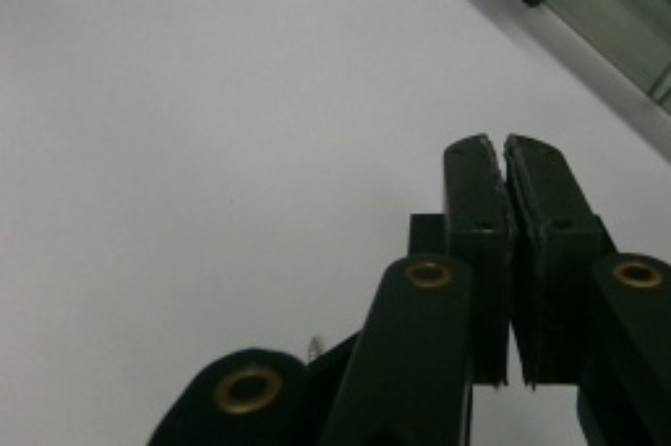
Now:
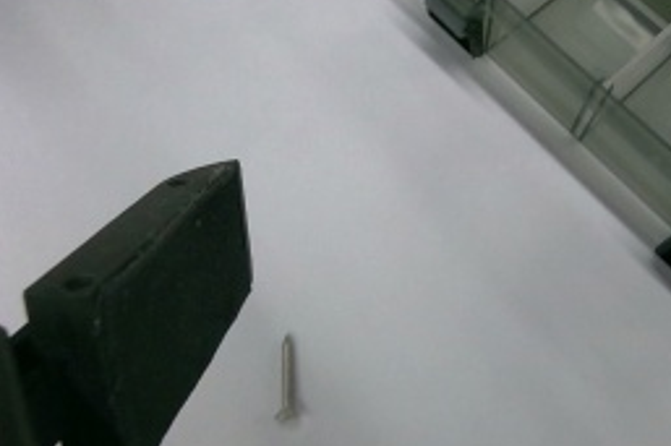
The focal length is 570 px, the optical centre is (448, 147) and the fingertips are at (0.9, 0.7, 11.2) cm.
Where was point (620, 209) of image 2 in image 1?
out of view
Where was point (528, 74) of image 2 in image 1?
[598, 24]
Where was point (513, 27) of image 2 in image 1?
out of view
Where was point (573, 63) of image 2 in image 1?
[668, 3]
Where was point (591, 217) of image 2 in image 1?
out of view
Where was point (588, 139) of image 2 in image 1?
out of view
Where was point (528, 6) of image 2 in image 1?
out of view
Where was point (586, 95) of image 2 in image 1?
out of view
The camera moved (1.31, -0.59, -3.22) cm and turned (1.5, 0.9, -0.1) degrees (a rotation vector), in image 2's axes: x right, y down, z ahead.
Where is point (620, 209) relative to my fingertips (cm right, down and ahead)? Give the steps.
Match in image 1: out of view, so can't triangulate
Estimated depth ≈ 19.4 cm
Right of the camera = (x − centre x) × depth ÷ focal length = (620 − 448) × 19.4 ÷ 570 = 5.9 cm
Down from the camera = (y − centre y) × depth ÷ focal length = (209 − 147) × 19.4 ÷ 570 = 2.1 cm
From the fingertips = (right, down, depth) − fingertips = (5.9, 2.1, 19.4) − (0.9, 0.7, 11.2) = (5.0, 1.4, 8.2) cm
Between the fingers? no
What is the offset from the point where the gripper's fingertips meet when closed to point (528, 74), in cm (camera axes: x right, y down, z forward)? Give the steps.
Match in image 1: (598, 24)
Lens distortion: small
With the camera's turn undone = (598, 24) rotated by (-1.5, -0.9, 0.1) degrees = (588, 40)
Parallax in x = 588 − 528 = 60 px
Pixels from centre = 588 − 448 = 140 px
Depth = (focal length × move right − pixels from centre × move ahead) ÷ parallax = (570 × 1.31 − 140 × (-3.22)) ÷ 60 = (746.7 − (-450.8)) ÷ 60 = 1197.5 ÷ 60 = 20.0 cm
Right of the camera = (x − centre x) × depth ÷ focal length = (528 − 448) × 20.0 ÷ 570 = 2.8 cm
Down from the camera = (y − centre y) × depth ÷ focal length = (74 − 147) × 20.0 ÷ 570 = -2.6 cm
From the fingertips = (right, down, depth) − fingertips = (2.8, -2.6, 20.0) − (0.9, 0.7, 11.2) = (1.9, -3.3, 8.8) cm
Between the fingers? no
